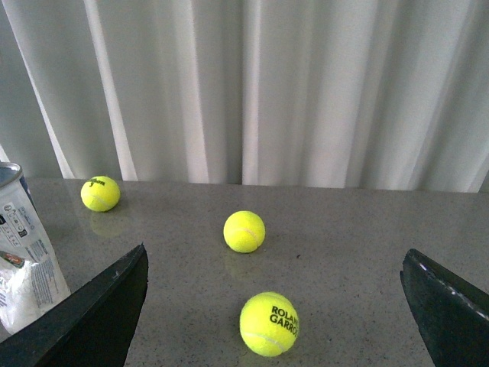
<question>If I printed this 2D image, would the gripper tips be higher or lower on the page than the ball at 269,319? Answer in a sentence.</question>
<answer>In the 2D image, the gripper tips appear higher than the ball at 269,319.</answer>
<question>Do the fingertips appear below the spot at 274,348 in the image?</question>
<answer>No.</answer>
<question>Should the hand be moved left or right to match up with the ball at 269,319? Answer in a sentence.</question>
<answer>To bring the tool in line with the ball at 269,319, nudge it right.</answer>
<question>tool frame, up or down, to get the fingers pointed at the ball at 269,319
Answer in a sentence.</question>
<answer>In the end effector's frame, pointing straight at the ball at 269,319 requires the gripper to move down.</answer>
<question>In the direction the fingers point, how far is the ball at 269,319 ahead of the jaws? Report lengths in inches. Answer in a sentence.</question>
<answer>Measured along the approach axis, the fingertips are short of the ball at 269,319 by 5.5 inches.</answer>
